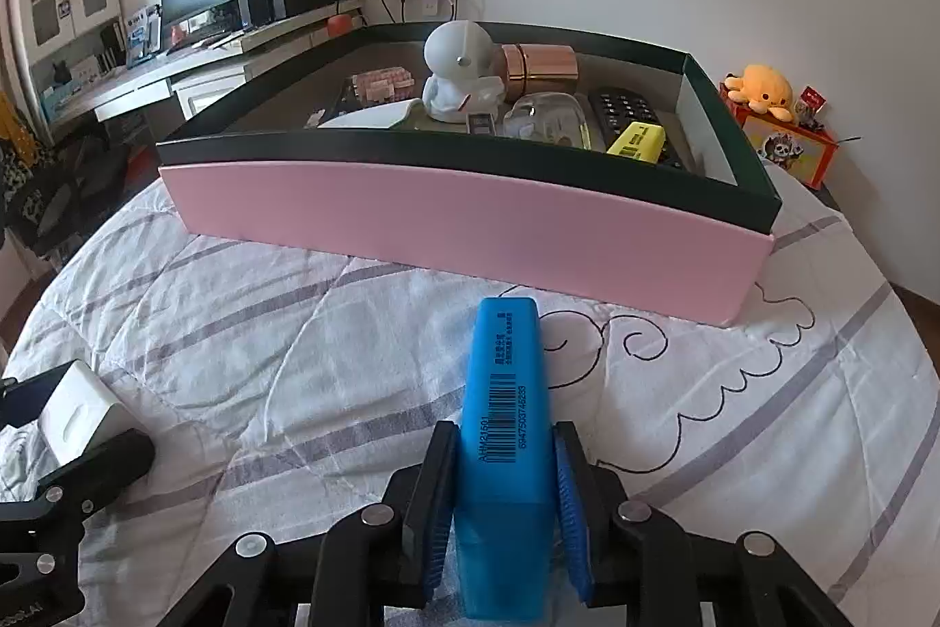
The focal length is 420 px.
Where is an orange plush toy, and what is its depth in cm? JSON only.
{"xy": [762, 85], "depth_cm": 74.5}
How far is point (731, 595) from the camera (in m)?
0.058
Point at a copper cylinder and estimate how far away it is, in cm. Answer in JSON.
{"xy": [534, 67], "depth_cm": 24.3}
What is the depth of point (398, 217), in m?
0.148
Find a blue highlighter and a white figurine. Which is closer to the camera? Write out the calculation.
Blue highlighter: pixel (504, 511), depth: about 8.9 cm
White figurine: pixel (459, 51), depth: about 20.4 cm
Comparison: 8.9 < 20.4
Closer to the camera: blue highlighter
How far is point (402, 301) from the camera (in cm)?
15.2
